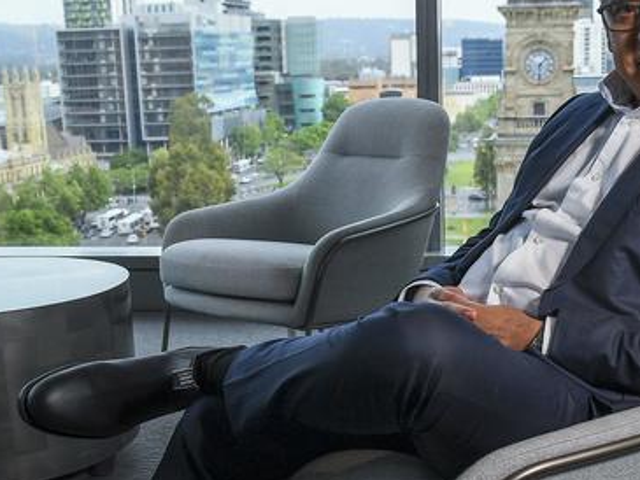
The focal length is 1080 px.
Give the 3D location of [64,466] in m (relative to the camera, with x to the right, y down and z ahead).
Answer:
(-0.59, 0.53, 2.55)

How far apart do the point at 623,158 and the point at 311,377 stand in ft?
2.22

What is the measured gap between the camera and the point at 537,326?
1594 millimetres

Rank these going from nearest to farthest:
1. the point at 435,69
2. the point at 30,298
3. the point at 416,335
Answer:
the point at 416,335
the point at 30,298
the point at 435,69

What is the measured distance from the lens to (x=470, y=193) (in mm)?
4476

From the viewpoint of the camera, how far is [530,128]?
444 cm

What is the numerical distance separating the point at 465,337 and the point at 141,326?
2941mm

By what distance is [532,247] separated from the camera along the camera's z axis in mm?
1835

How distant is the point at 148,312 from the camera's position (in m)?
4.49

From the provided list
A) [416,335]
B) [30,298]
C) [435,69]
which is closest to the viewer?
[416,335]

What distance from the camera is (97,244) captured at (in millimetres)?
4830

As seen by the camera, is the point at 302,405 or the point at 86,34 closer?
the point at 302,405

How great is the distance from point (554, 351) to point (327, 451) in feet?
1.20

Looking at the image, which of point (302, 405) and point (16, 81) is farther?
point (16, 81)

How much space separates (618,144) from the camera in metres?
1.81

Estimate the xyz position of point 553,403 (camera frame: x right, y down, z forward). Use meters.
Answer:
(0.32, 0.23, 1.48)

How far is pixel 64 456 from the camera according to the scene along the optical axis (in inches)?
99.8

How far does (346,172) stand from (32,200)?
1784 millimetres

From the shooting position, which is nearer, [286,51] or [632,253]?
[632,253]

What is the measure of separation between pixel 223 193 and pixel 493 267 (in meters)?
2.84

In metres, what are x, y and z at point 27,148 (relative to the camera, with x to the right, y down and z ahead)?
(-1.27, -0.40, 4.84)

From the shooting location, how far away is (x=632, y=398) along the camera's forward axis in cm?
154

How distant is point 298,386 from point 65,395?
43cm
